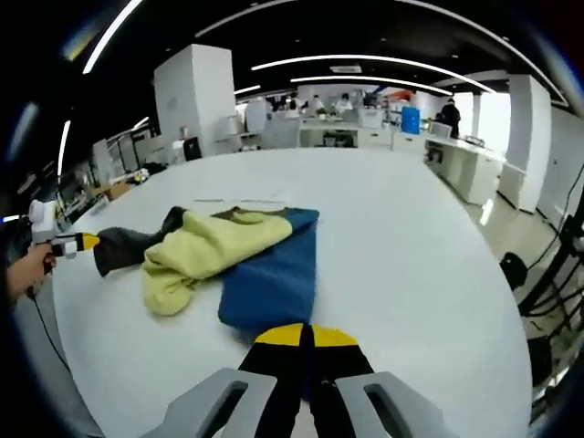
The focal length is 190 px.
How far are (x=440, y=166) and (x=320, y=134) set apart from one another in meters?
2.72

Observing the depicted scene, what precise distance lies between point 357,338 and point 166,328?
23.4 centimetres

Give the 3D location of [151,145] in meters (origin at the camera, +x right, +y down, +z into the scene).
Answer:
(-2.777, -1.665, 2.496)

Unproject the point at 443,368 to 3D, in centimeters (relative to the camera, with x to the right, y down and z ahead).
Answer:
(14.4, 13.6, 12.2)

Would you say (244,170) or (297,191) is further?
(244,170)

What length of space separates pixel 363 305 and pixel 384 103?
6.37 m

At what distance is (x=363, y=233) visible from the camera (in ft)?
1.04

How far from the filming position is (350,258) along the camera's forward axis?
0.892 feet

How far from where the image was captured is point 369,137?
1.89 meters

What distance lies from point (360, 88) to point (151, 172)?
623.0 centimetres

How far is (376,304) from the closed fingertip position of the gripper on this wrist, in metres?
0.11

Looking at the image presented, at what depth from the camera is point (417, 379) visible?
0.12 meters

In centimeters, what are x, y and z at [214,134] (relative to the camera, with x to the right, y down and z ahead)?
(-135.9, -157.4, 251.2)

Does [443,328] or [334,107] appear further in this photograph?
[334,107]

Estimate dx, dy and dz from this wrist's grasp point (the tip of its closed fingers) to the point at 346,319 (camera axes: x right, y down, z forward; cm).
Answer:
(3.7, 3.8, 6.8)

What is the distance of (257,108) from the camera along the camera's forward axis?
6.633 feet

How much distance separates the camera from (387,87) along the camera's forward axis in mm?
4286

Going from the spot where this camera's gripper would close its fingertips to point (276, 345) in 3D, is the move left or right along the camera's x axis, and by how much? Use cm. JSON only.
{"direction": "left", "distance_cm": 2.3}

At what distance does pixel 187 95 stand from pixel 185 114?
0.32 meters

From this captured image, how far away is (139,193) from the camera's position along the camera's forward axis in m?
0.73

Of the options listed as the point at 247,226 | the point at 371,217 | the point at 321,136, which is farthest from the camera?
the point at 321,136

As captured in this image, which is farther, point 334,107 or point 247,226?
point 334,107

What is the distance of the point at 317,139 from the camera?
163.18 inches

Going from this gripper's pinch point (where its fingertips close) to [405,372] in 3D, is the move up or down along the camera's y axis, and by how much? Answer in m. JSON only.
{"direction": "down", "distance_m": 0.078}

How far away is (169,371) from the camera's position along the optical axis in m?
0.14

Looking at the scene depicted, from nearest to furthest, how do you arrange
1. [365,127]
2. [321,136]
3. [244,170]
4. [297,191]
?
[297,191]
[244,170]
[365,127]
[321,136]

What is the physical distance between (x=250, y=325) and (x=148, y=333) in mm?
176
